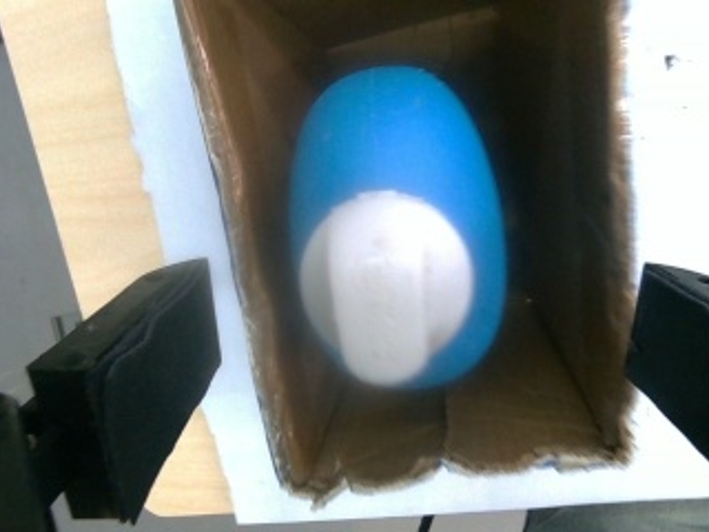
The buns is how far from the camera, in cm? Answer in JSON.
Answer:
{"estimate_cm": null}
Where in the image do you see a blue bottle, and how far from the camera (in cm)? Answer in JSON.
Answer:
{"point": [404, 187], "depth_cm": 9.8}
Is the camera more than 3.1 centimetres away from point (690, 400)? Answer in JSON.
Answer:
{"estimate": true}
